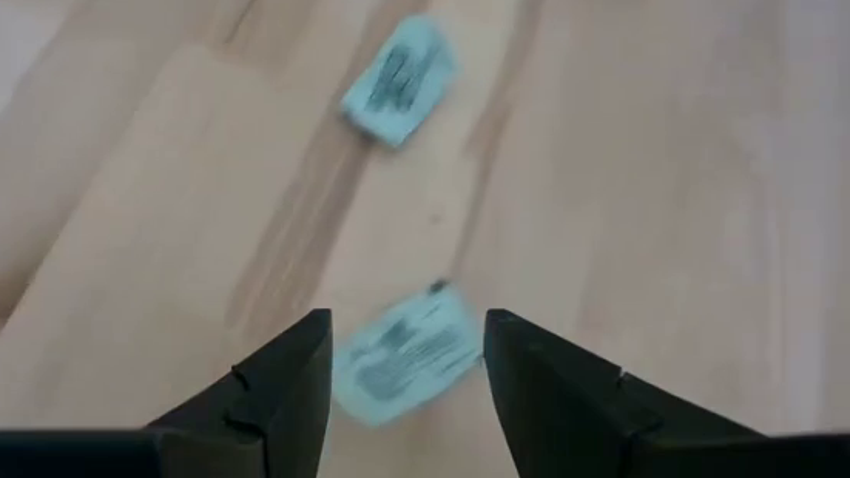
- In this camera frame, is the packet at (x=400, y=360) above or below where the gripper is pointing, i.e. should it move up or down?
- For the jaws to point directly at the packet at (x=400, y=360), the camera frame direction is down.
- What distance separates the packet at (x=400, y=360) from the camera? Answer in millimeters.
- The distance between the lens and the packet at (x=400, y=360) is 171 mm.
